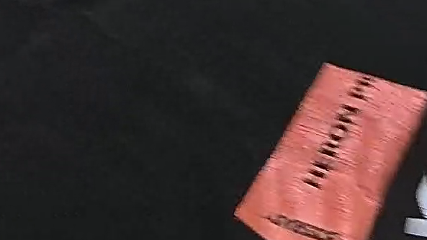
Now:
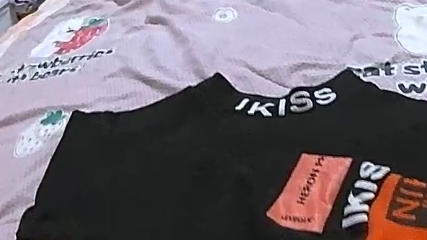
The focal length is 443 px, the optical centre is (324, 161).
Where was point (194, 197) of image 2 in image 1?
[105, 141]
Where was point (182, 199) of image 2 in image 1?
[84, 142]
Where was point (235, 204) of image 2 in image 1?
[178, 166]
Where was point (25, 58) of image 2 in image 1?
out of view
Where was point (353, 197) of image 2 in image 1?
out of view
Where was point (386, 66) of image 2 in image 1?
out of view
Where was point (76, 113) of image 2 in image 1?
out of view
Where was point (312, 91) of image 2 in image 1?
out of view
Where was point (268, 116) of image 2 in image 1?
out of view
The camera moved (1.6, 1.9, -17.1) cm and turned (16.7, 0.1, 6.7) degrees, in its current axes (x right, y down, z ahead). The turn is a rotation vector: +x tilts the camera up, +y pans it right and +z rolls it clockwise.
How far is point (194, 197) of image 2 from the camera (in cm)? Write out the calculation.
Match in image 1: (105, 141)
Lens distortion: too large to triangulate
Estimated depth ≈ 31.6 cm
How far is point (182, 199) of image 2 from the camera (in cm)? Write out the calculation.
Match in image 1: (84, 142)
Lens distortion: too large to triangulate
Estimated depth ≈ 31.5 cm
